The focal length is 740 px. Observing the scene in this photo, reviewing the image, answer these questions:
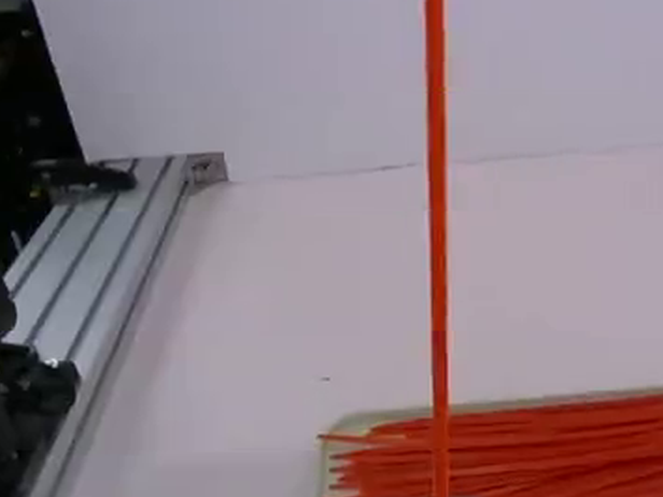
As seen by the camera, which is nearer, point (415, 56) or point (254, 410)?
point (254, 410)

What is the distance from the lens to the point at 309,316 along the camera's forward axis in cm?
65.0

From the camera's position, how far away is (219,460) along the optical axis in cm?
52.1

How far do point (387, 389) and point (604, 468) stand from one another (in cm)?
17.4

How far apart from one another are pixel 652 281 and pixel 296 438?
0.346 meters

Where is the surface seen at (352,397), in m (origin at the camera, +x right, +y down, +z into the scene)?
(0.016, 0.113, 0.555)

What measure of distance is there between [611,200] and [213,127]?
454 mm

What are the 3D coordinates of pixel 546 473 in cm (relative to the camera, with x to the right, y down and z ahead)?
(13.9, 14.6, 45.6)

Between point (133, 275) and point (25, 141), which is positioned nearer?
point (133, 275)

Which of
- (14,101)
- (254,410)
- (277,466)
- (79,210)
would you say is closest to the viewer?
(277,466)

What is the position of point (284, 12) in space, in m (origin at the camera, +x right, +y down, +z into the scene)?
(-0.047, -0.249, 0.799)

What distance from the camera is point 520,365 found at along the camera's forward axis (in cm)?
55.7

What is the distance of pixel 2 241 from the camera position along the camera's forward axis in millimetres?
1728

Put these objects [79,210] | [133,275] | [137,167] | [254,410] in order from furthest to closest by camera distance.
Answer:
[137,167] > [79,210] > [133,275] > [254,410]

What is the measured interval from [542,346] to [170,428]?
0.292 meters

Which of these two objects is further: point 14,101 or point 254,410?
point 14,101

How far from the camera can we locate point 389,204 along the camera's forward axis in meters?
0.808

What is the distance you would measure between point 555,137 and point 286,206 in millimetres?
328

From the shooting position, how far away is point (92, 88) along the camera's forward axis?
85.5cm

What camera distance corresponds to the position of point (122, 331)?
64.2 cm

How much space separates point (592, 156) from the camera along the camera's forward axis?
0.858m

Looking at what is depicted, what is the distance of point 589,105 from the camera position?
2.739ft

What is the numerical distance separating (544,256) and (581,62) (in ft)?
0.878
